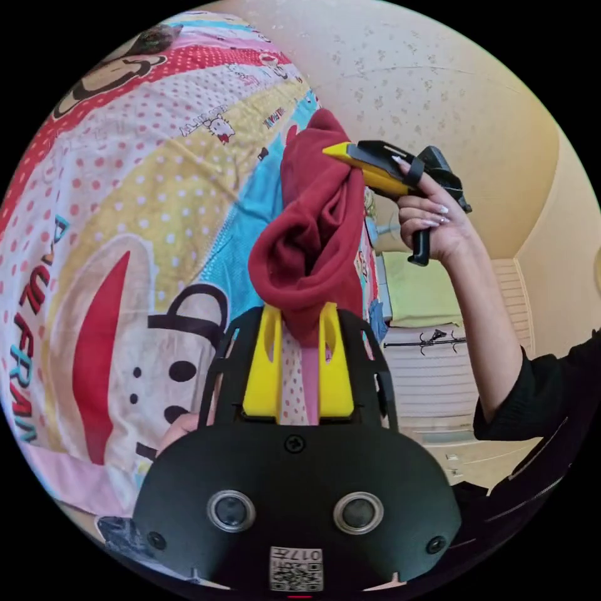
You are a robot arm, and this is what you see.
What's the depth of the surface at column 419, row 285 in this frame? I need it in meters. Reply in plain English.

Roughly 2.36 meters from the viewpoint.

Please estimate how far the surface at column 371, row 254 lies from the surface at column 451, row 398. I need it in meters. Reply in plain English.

2.88 meters or so.

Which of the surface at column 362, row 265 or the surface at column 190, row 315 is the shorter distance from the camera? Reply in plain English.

The surface at column 190, row 315 is closer.

